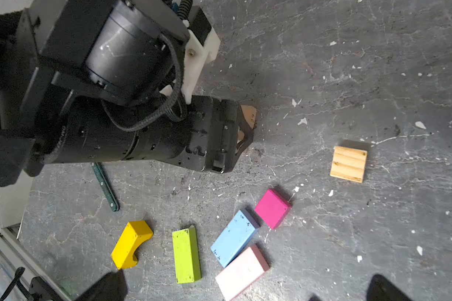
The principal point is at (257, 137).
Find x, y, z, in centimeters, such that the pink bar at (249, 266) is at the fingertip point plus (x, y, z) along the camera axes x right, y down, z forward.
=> (0.5, 7.7, 17.8)
